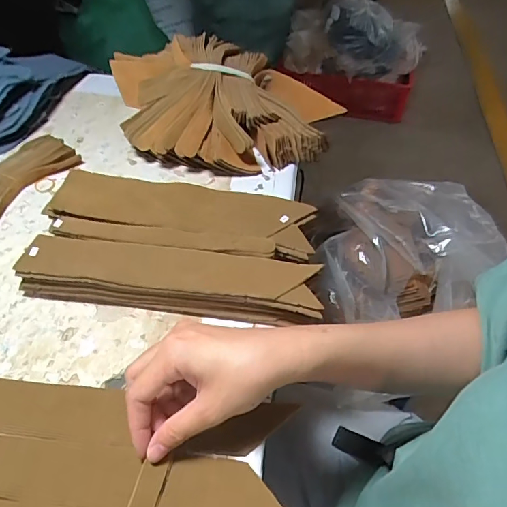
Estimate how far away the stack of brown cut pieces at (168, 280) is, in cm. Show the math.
Opposite edges: (14, 265), (320, 302)
Real size ~ 26.1 cm
Apparent size = sqrt((320 - 14)**2 + (302 - 265)**2) = 308 px
Focal length ~ 440 px
Depth = focal length * real size / apparent size = 440 * 26.1 / 308 = 37.3 cm
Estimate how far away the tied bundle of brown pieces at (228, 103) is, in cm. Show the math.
Opposite edges: (110, 63), (345, 112)
Real size ~ 28.2 cm
Apparent size = sqrt((345 - 110)**2 + (112 - 63)**2) = 240 px
Depth = focal length * real size / apparent size = 440 * 28.2 / 240 = 51.7 cm
